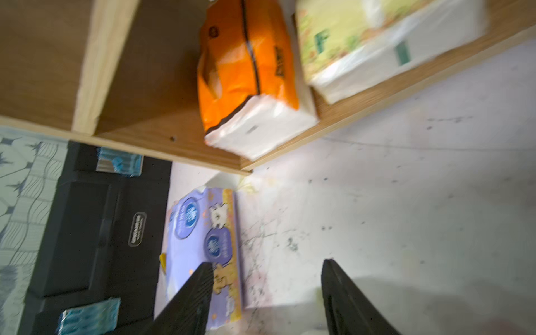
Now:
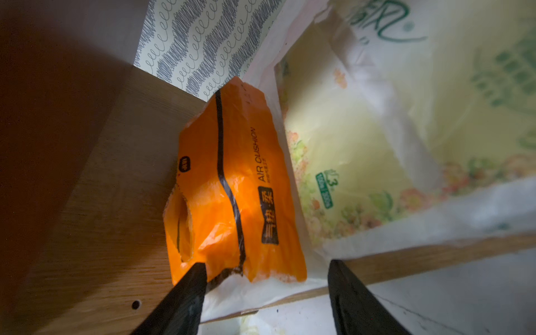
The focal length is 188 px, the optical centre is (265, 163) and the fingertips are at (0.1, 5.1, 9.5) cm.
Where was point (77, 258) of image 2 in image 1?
[131, 95]
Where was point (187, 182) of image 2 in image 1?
[216, 45]
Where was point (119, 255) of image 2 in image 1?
[158, 103]
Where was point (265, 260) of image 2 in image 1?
[276, 87]
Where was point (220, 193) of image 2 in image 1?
[243, 53]
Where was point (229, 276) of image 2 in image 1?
[251, 97]
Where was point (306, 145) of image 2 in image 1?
[311, 17]
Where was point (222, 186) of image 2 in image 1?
[246, 47]
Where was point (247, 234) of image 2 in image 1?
[263, 77]
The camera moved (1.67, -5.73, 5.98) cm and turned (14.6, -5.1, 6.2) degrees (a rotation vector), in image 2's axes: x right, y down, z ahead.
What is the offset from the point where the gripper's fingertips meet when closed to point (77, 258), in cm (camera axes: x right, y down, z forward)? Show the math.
In image 1: (131, 95)
Lens distortion: small, but non-square pixels can throw off triangulation
Depth ~ 12.2 cm
Right of the camera ~ -12.2 cm
Down from the camera ~ 5.8 cm
From the fingertips = (right, down, depth) - fingertips = (-12.2, 5.8, 12.2) - (0.1, 5.1, 9.5) = (-12.3, 0.7, 2.7) cm
If I closed now, would that point be between the fingertips? no
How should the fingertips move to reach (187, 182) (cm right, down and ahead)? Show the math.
In image 1: (216, 45)
Lens distortion: small, but non-square pixels can throw off triangulation
Depth ~ 12.0 cm
Right of the camera = (x - centre x) * depth / focal length = (187 - 265) * 12.0 / 188 = -5.0 cm
Down from the camera = (y - centre y) * depth / focal length = (182 - 163) * 12.0 / 188 = 1.2 cm
From the fingertips = (right, down, depth) - fingertips = (-5.0, 1.2, 12.0) - (0.1, 5.1, 9.5) = (-5.1, -3.9, 2.5) cm
If I closed now, would that point be between the fingertips? no
